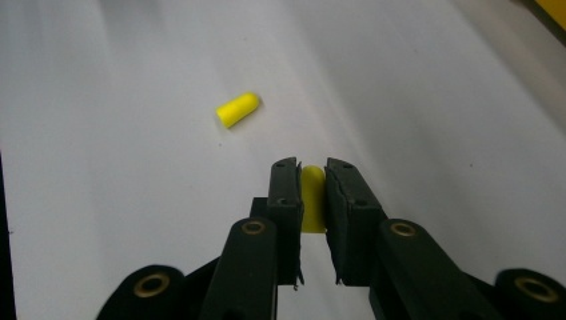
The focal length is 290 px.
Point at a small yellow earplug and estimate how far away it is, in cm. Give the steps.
Location: (238, 107)
Edges: (220, 120), (255, 95)
Span in pixels = sqrt((255 - 220)**2 + (120 - 95)**2) = 43 px
True span ~ 2.4 cm
Distance from the camera = focal length * true span / span in pixels = 290 * 2.4 / 43 = 16.2 cm
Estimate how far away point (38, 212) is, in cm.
16.9
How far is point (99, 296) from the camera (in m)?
0.149
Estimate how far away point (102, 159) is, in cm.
17.5
